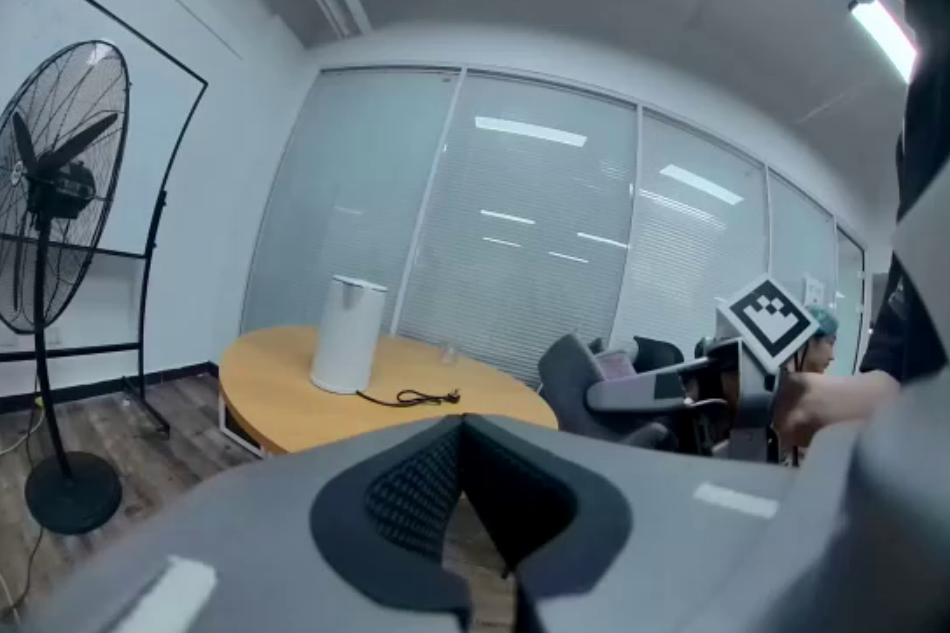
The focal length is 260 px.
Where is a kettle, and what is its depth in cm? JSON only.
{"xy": [349, 336], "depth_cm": 54.9}
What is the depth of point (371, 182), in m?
1.408
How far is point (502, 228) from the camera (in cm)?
133.3
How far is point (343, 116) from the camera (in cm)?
145.3
